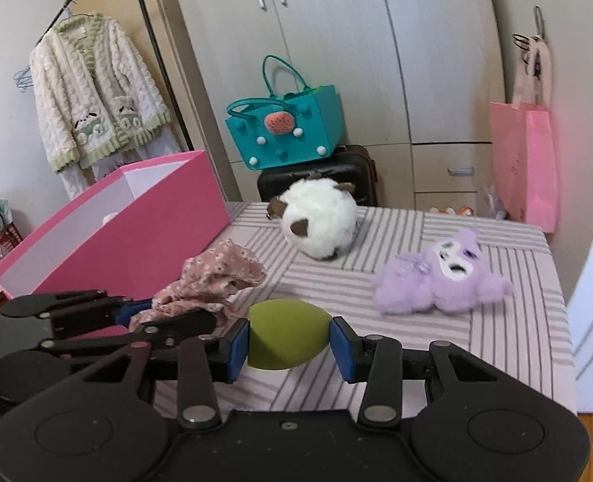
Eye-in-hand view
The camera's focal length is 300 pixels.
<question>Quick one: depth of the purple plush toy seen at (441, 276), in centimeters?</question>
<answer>Approximately 21.1 centimeters.</answer>
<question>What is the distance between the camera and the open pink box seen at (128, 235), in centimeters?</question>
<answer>About 27.1 centimeters.</answer>
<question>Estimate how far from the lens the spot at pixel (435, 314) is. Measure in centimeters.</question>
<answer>That's 22.4 centimeters.</answer>
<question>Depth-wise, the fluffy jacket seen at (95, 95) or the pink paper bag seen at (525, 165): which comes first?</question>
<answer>Pretty sure it's the pink paper bag.</answer>
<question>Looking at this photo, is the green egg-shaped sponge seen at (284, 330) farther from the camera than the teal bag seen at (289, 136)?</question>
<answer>No</answer>
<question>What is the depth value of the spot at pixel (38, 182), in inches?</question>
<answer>The spot at pixel (38, 182) sits about 47.6 inches away.</answer>
